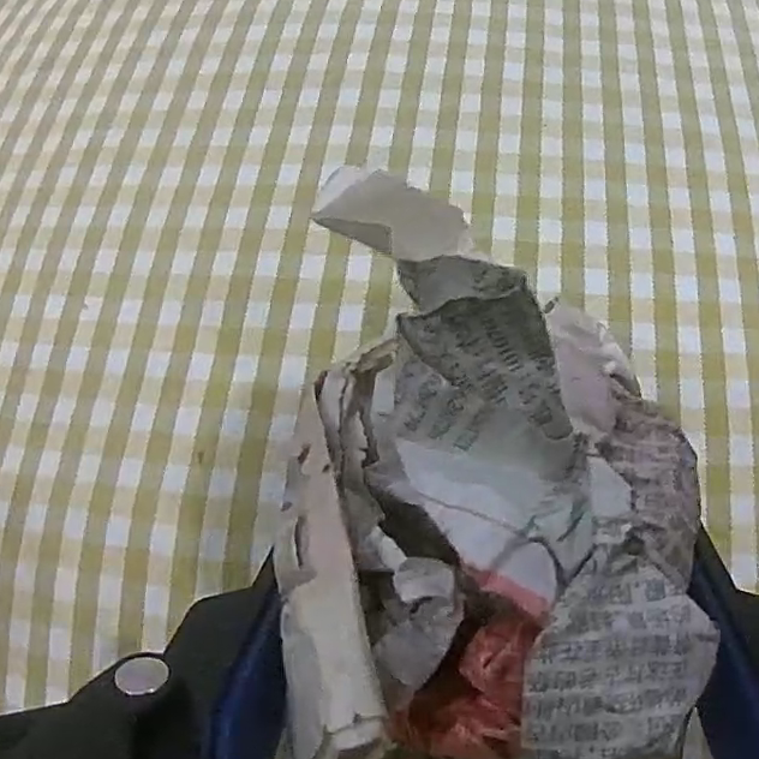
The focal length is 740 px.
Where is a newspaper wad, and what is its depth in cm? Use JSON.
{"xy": [486, 539], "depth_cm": 7.7}
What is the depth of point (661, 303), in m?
0.141
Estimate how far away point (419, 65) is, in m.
0.161
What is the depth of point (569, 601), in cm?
7.4
